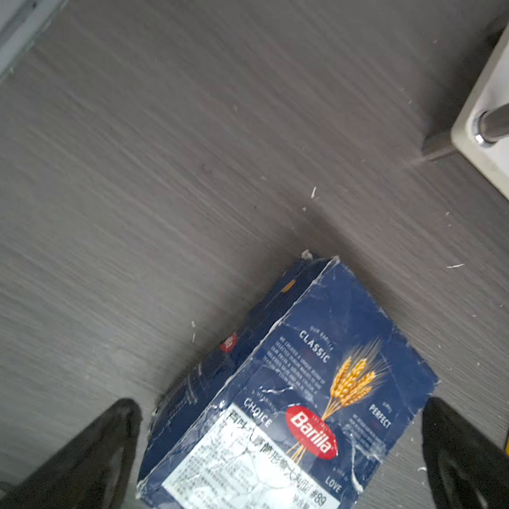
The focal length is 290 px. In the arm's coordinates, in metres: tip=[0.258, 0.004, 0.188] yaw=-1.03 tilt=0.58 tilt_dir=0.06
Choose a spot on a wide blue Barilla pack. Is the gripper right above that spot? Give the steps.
Wide blue Barilla pack: pixel (281, 423)
Going straight down, the gripper lands at: (218, 320)
Gap right in the picture ≈ 0.035 m
Gap up in the picture ≈ -0.056 m
Picture right, in the arm's axes = (cos(yaw), sin(yaw)) = (cos(-1.03), sin(-1.03)) = (0.515, -0.857)
Picture up, in the arm's axes = (-sin(yaw), cos(yaw)) = (0.857, 0.515)
Move = gap right * picture right + gap up * picture up = 0.035 * (0.515, -0.857) + (-0.056) * (0.857, 0.515) = (-0.030, -0.059) m
Target = tip + move = (0.258, 0.004) + (-0.030, -0.059) = (0.228, -0.055) m
Length of the move = sqrt((-0.030)^2 + (-0.059)^2) = 0.066 m
Lined up (within 0.02 m)? 0.066 >= 0.02, so no
